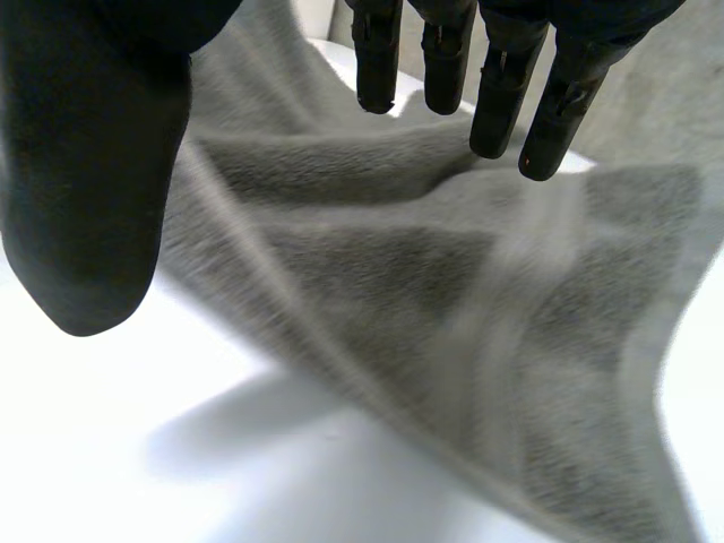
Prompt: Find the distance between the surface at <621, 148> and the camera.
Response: about 61.3 cm

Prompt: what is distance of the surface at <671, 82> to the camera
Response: about 55.7 cm

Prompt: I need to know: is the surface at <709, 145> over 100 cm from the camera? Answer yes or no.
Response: no

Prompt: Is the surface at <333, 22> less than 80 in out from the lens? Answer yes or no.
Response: yes

